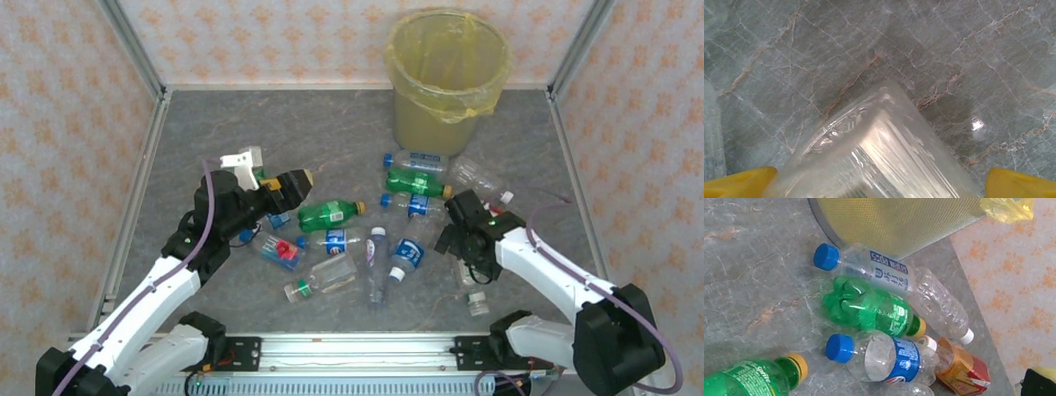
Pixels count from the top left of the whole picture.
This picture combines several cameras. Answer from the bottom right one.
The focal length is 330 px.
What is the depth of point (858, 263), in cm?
42.5
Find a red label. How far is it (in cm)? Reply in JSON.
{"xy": [959, 369], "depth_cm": 47.2}
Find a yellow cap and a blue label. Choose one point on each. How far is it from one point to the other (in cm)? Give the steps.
Yellow cap: pixel (798, 366), depth ≈ 31.3 cm
Blue label: pixel (906, 359), depth ≈ 38.9 cm
Gap in the image plane ≈ 11.5 cm
Depth gap = 38.9 - 31.3 = 7.6 cm
Distance = √(gap in the image plane² + depth gap²) = √(11.5² + 7.6²) = 13.8 cm
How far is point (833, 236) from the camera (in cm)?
48.4
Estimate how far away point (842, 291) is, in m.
0.392
